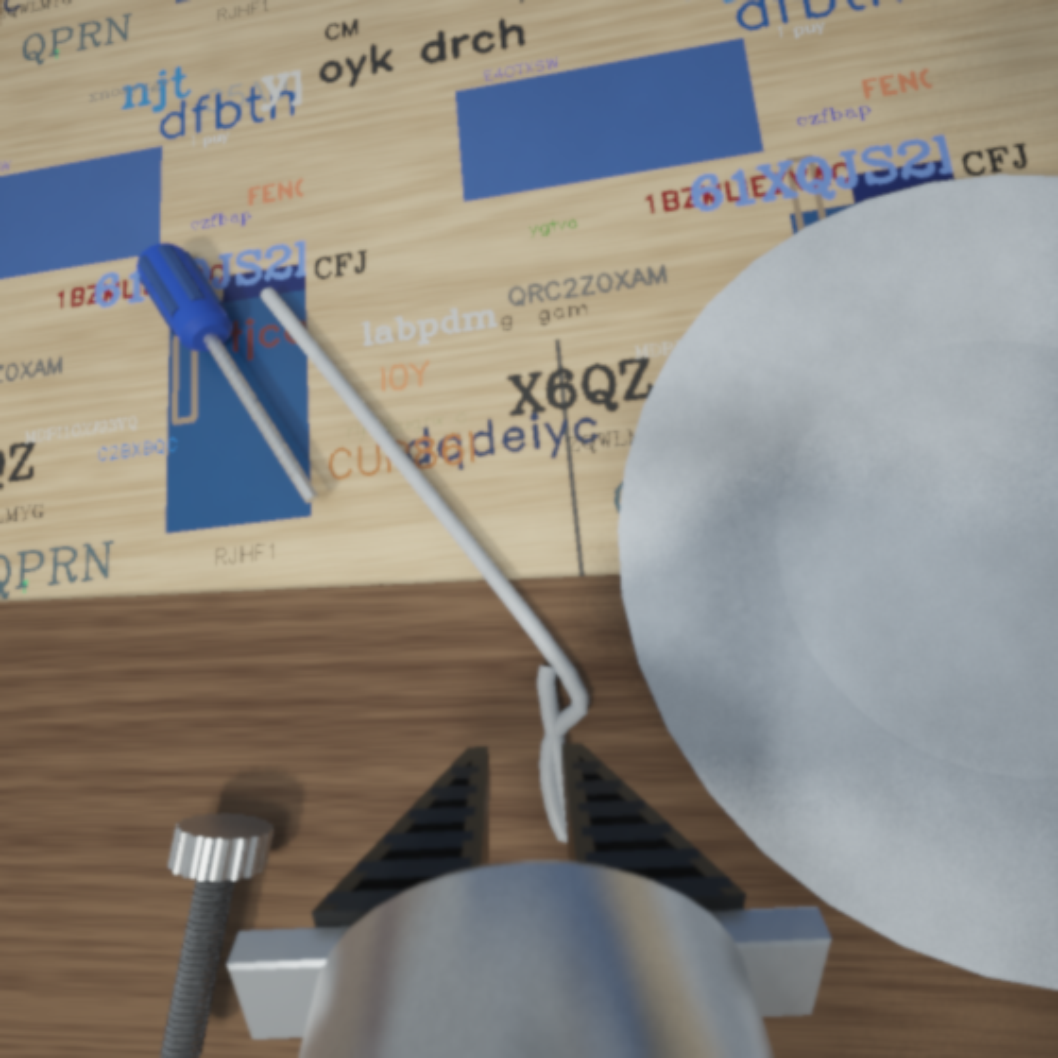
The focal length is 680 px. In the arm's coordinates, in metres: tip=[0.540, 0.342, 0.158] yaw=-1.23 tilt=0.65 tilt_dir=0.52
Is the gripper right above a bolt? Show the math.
Bolt: pixel (214, 862)
Spot straight below the gripper: (554, 727)
Error right in the picture ≈ -0.100 m
Error up in the picture ≈ -0.034 m
Picture right, in the arm's axes = (cos(yaw), sin(yaw)) = (cos(-1.23), sin(-1.23)) = (0.334, -0.942)
Picture up, in the arm's axes = (-sin(yaw), cos(yaw)) = (0.942, 0.334)
Move = error right × picture right + error up × picture up = -0.100 × (0.334, -0.942) + (-0.034) × (0.942, 0.334) = (-0.065, 0.083) m
Target = tip + move = (0.540, 0.342) + (-0.065, 0.083) = (0.475, 0.425) m
Length of the move = √((-0.065)² + 0.083²) = 0.105 m
Lined up (within 0.02 m)? 0.105 ≥ 0.02, so no
